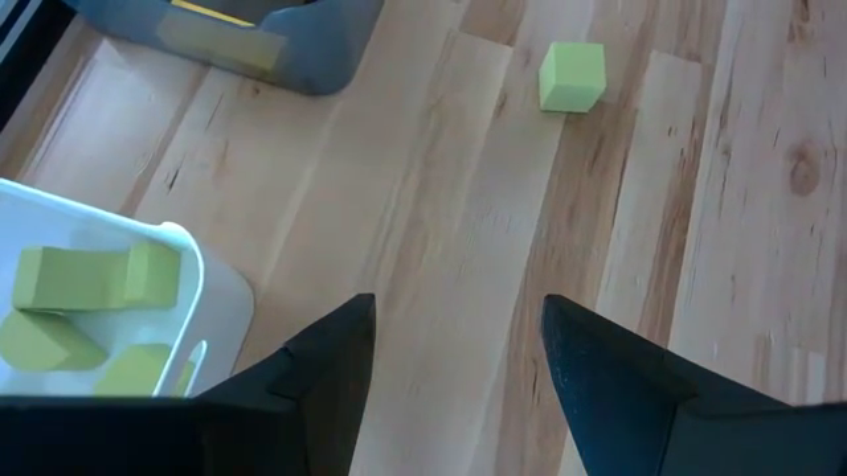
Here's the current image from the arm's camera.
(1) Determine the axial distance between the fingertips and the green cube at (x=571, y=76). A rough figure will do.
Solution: ~17 centimeters
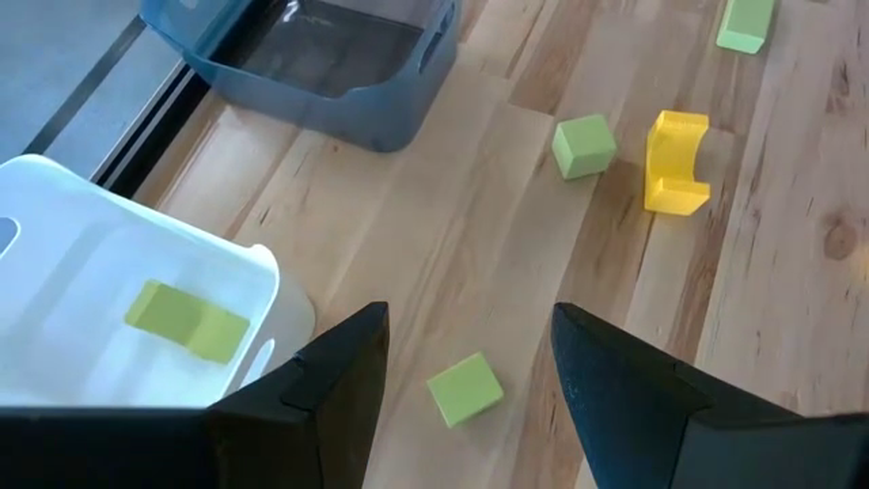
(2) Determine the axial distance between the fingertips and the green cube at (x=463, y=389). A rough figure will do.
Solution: ~11 centimeters
